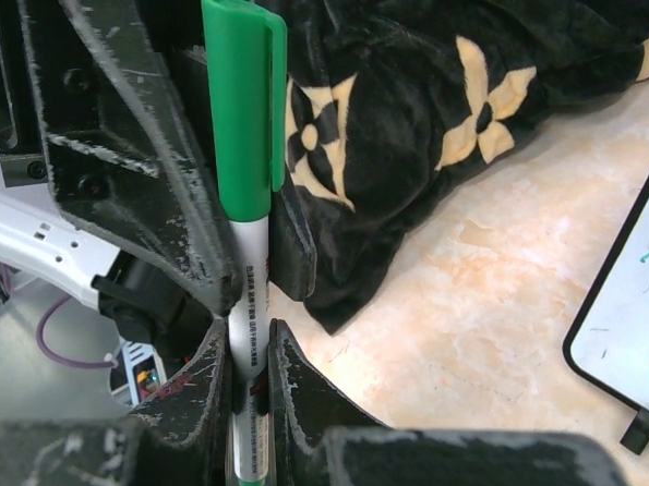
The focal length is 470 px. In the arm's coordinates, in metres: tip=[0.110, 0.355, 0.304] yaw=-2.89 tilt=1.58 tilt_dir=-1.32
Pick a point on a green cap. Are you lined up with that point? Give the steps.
Green cap: at (243, 29)
Where the gripper would land if it went straight down: (256, 329)
Offset right in the image ≈ 0.031 m, ignoring height (the point only appears left of the landing spot because of the viewpoint)
Offset up in the image ≈ 0.000 m
Image right, in the arm's axes = (cos(yaw), sin(yaw)) = (cos(-2.89), sin(-2.89)) = (-0.969, -0.249)
Image up, in the arm's axes = (-sin(yaw), cos(yaw)) = (0.249, -0.969)
Move = offset right × image right + offset up × image up = 0.031 × (-0.969, -0.249) + 0.000 × (0.249, -0.969) = (-0.030, -0.008) m
Target = tip + move = (0.110, 0.355) + (-0.030, -0.008) = (0.080, 0.347) m
Length of the move = √((-0.030)² + (-0.008)²) = 0.031 m
Lined up (within 0.02 m)? 0.031 ≥ 0.02, so no
